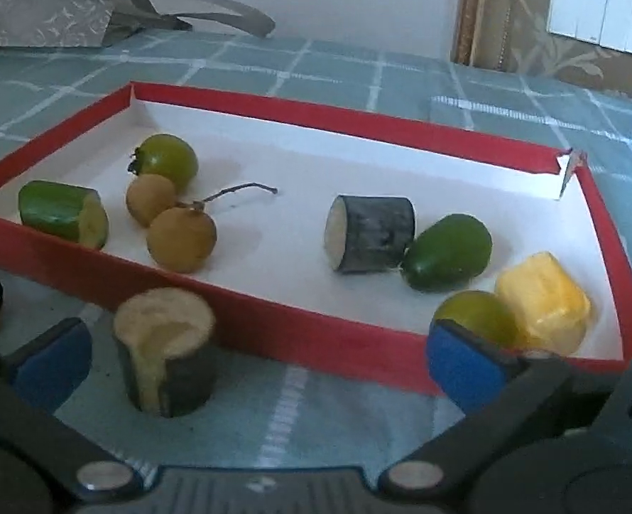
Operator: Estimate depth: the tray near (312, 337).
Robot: Somewhere near 18.4 centimeters.
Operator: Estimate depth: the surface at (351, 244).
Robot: Somewhere near 23.5 centimeters.
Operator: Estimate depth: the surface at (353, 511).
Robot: Somewhere near 5.5 centimeters.
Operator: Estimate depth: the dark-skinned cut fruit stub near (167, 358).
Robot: Somewhere near 16.2 centimeters.
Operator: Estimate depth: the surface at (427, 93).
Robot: Somewhere near 50.8 centimeters.
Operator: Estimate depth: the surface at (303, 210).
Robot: Somewhere near 29.5 centimeters.
